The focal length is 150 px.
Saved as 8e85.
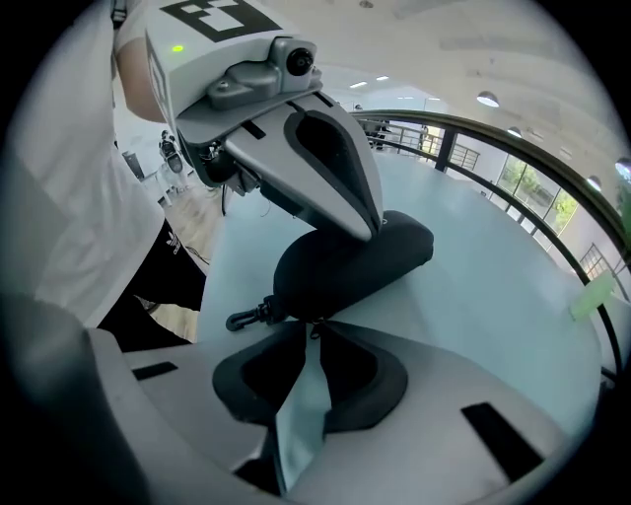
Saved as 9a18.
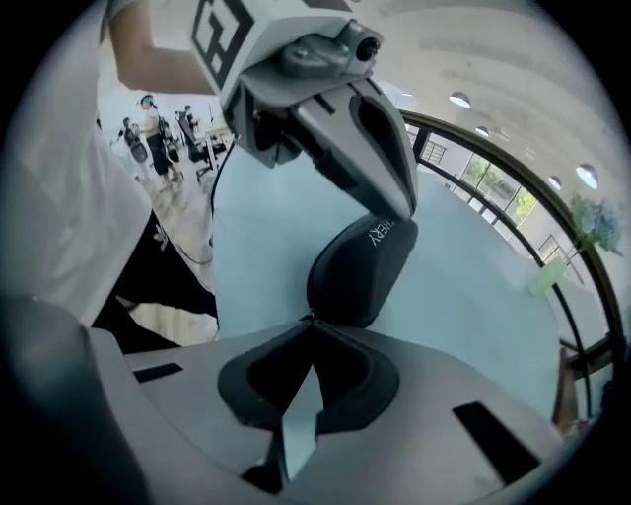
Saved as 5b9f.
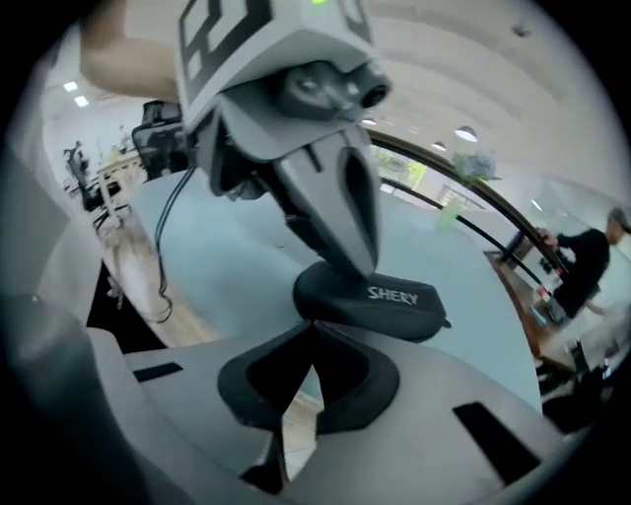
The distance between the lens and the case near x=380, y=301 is 108 millimetres.
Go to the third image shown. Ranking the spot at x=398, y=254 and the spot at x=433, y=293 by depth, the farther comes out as the spot at x=398, y=254.
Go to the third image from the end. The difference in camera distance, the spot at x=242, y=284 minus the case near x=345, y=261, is 45 millimetres.
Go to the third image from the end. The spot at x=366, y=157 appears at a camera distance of 110 millimetres.
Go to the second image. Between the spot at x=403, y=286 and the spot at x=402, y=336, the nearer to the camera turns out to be the spot at x=402, y=336.
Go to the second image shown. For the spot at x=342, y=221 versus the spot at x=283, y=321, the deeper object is the spot at x=342, y=221.
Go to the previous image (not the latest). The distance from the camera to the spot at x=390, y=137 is 83 millimetres.
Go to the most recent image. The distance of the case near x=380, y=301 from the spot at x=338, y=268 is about 42 millimetres.
